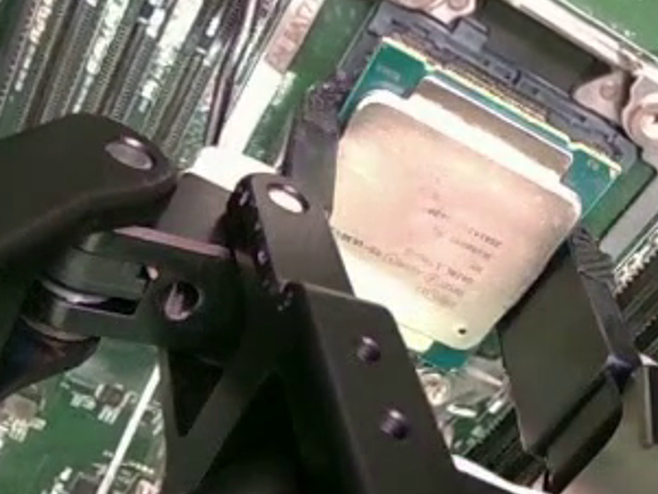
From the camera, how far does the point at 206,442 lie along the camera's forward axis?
0.10m

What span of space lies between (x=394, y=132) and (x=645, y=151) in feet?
0.15

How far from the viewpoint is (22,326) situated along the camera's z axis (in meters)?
0.10

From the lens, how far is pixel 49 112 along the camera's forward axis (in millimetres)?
153

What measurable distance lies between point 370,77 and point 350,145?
11mm

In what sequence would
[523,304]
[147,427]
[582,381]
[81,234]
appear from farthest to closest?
[147,427] → [523,304] → [582,381] → [81,234]

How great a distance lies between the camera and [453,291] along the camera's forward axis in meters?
0.15

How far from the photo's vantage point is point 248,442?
9.4 centimetres

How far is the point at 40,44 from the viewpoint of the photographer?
0.15 metres

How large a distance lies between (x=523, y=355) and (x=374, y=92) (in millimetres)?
51

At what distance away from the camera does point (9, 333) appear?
0.324 ft

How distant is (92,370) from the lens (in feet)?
0.62

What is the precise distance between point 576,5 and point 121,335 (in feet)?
0.29

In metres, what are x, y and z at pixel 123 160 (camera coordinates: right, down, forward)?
(-0.025, -0.010, 0.106)

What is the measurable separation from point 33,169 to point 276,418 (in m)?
0.04

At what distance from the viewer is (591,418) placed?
0.12 meters

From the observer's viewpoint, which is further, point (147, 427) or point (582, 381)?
point (147, 427)

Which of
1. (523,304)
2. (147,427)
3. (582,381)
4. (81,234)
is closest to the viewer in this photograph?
(81,234)

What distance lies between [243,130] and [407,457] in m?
0.09

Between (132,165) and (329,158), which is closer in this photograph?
(132,165)

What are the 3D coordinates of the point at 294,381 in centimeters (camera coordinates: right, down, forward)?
(-0.3, 1.3, 8.5)

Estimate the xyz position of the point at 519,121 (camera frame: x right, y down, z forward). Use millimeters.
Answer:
(31, -20, 140)

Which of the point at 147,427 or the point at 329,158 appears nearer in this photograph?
the point at 329,158
